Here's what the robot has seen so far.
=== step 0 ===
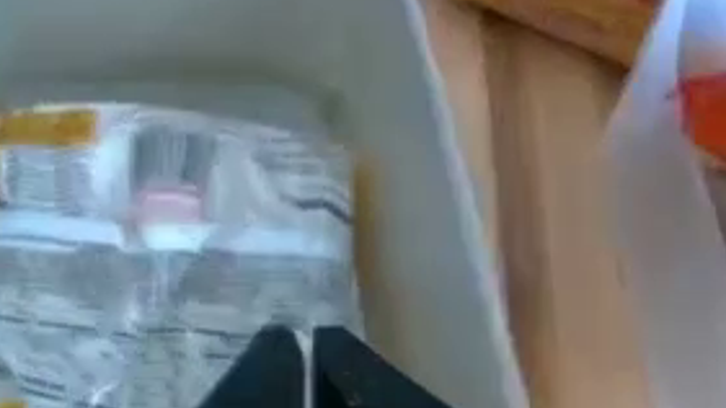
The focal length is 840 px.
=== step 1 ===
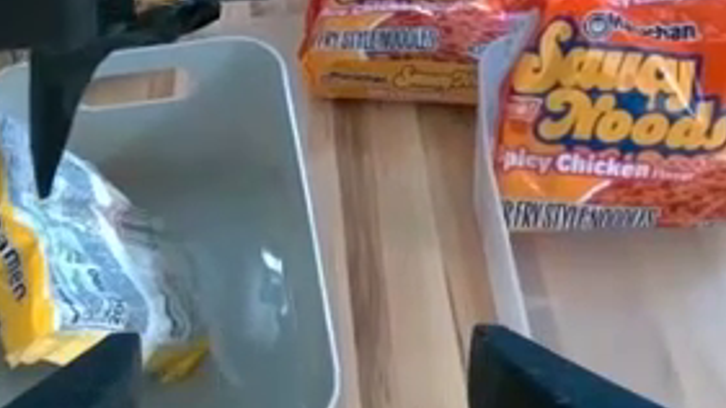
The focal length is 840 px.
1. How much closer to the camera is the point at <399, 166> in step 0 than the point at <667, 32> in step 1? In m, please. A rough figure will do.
0.10m
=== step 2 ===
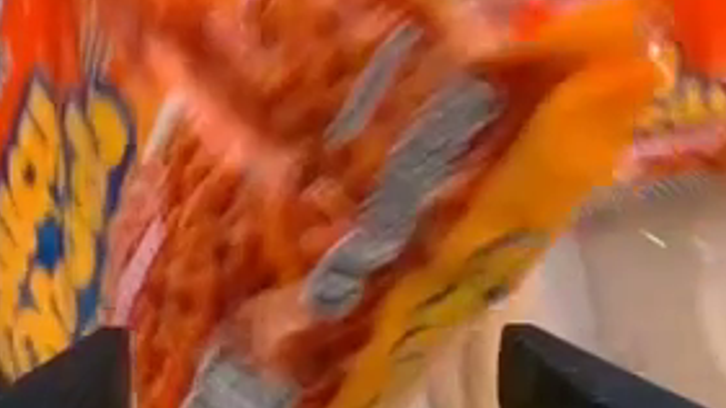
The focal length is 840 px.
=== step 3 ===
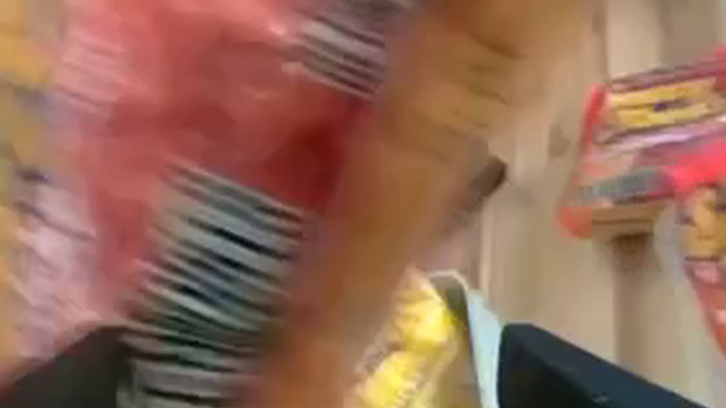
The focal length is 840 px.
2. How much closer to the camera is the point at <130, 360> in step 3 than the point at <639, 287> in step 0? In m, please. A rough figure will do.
0.19m
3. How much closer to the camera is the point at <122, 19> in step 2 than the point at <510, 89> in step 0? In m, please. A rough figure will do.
0.20m
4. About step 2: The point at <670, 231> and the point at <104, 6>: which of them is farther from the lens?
The point at <670, 231>
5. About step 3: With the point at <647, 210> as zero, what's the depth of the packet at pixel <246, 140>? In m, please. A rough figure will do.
About -0.36m
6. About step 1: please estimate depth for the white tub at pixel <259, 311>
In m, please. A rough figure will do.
About 0.38m
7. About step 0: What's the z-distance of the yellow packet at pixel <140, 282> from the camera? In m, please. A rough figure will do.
About 0.22m
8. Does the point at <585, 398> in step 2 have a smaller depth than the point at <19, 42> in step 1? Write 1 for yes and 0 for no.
1
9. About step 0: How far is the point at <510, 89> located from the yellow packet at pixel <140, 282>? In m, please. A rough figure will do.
About 0.18m
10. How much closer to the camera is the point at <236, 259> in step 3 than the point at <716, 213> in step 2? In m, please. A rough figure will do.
0.30m
